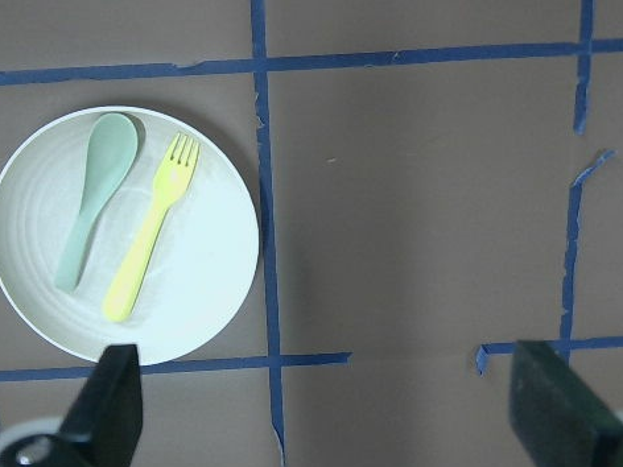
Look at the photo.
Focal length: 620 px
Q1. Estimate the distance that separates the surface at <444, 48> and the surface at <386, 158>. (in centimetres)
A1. I'd say 9.0 centimetres.

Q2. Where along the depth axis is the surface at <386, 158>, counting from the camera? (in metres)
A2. I'd estimate 0.470 metres.

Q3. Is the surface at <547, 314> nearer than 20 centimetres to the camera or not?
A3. no

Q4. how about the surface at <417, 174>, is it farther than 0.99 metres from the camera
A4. no

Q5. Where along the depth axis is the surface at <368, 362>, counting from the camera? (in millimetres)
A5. It's about 515 millimetres away.

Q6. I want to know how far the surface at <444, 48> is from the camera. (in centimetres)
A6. The depth is 45.0 centimetres.

